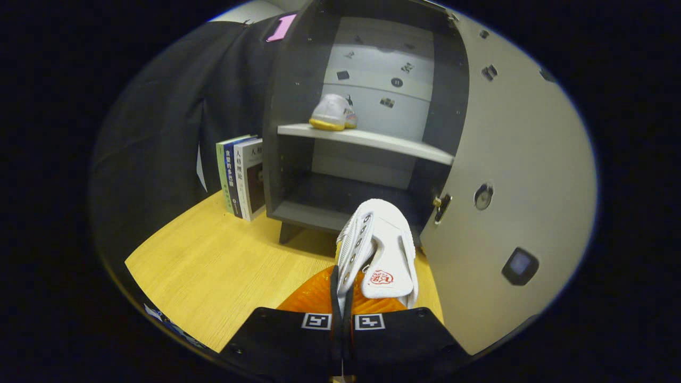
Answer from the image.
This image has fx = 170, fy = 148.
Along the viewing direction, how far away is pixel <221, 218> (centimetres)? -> 46.8 cm.
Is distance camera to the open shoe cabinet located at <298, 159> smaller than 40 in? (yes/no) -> Yes.
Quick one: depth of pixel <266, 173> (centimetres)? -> 30.0 cm.
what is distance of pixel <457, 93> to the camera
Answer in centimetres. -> 25.2 cm.
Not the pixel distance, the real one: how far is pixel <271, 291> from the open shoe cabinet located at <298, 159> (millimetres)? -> 367 mm.
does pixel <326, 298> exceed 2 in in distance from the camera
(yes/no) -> Yes.
